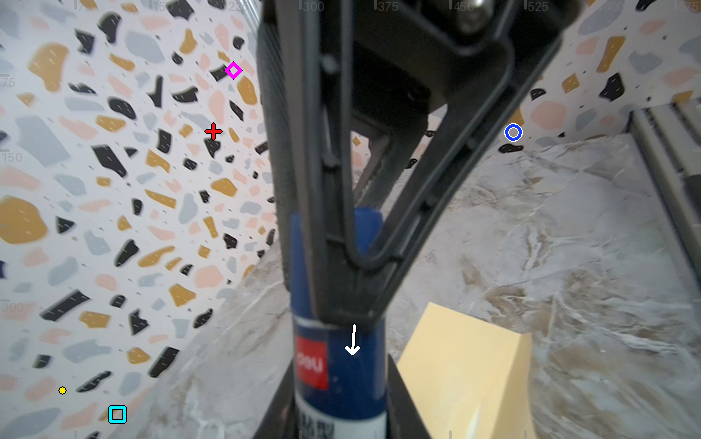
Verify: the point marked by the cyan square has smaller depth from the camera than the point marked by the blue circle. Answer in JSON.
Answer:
{"estimate": true}
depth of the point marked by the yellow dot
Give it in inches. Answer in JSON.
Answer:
{"estimate_in": 15.8}
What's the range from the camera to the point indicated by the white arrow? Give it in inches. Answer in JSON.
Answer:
{"estimate_in": 2.3}
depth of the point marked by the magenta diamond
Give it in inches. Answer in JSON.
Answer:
{"estimate_in": 24.5}
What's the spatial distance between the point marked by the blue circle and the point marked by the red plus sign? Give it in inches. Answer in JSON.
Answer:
{"estimate_in": 27.6}
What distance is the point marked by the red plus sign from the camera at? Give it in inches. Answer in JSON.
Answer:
{"estimate_in": 23.1}
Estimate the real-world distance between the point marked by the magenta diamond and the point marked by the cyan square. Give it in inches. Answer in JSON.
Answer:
{"estimate_in": 28.8}
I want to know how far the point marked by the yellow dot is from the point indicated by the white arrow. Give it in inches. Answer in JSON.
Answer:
{"estimate_in": 24.4}
